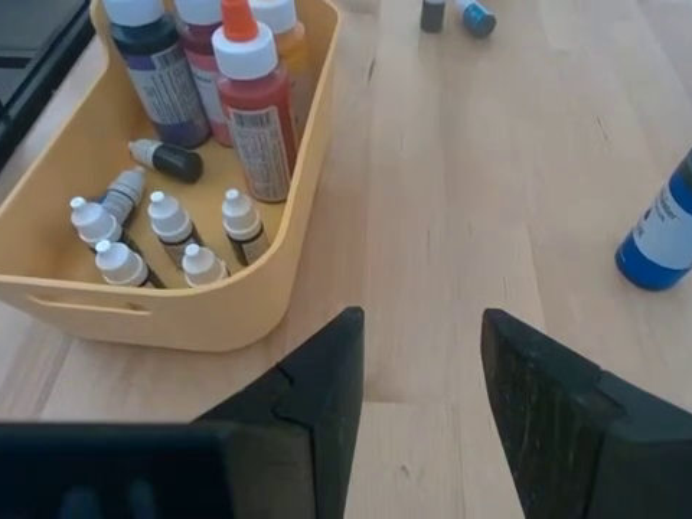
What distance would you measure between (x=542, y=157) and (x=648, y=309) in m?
0.12

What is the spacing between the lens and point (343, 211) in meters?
0.28

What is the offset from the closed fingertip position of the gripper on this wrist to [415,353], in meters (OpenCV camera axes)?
(0.014, 0.027, 0.114)

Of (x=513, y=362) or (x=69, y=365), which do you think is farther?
(x=69, y=365)

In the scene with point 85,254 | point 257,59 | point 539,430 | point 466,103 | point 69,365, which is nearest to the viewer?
point 539,430

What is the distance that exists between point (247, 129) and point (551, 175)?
0.605 ft

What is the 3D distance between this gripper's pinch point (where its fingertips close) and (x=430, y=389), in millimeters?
113

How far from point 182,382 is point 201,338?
34 mm

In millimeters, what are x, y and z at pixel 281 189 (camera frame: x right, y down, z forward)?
(-35, -39, 268)

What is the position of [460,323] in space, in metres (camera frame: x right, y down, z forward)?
(0.057, 0.032, 0.230)

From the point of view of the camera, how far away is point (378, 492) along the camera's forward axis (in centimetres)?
18.7

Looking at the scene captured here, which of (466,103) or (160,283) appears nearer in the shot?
(160,283)

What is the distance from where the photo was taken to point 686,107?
0.32 m

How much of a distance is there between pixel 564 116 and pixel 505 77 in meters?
0.06

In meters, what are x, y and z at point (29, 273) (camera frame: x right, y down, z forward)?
(-0.145, 0.006, 0.227)

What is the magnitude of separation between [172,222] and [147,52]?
3.90 inches

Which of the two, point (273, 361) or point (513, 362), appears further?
point (273, 361)

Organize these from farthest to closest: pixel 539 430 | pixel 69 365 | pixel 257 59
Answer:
pixel 69 365, pixel 257 59, pixel 539 430

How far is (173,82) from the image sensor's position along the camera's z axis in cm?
27.0

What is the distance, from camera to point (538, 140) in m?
0.30

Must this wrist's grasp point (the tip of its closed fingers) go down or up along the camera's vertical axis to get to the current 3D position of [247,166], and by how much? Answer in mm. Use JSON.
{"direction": "up", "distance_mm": 68}

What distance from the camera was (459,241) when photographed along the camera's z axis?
259 mm

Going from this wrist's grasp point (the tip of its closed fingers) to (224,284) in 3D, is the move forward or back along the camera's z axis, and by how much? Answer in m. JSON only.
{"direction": "forward", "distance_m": 0.049}

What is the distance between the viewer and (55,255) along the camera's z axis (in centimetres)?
24.2

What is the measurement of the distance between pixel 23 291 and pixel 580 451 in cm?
18.2

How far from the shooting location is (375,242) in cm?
26.1

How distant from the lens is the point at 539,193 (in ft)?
0.91
